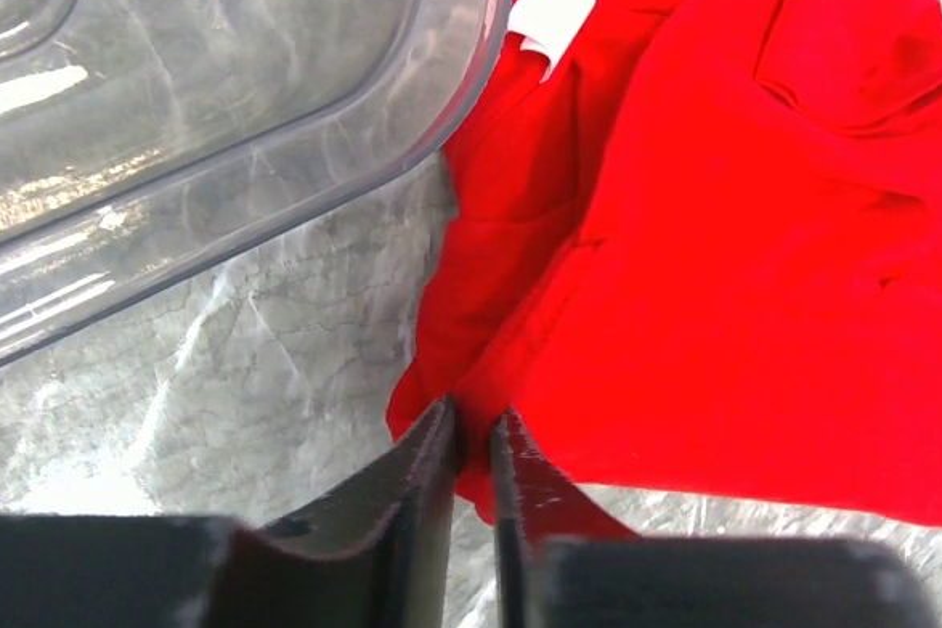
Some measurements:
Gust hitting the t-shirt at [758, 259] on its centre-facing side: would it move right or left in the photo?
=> Right.
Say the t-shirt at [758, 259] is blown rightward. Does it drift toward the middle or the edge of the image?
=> The edge.
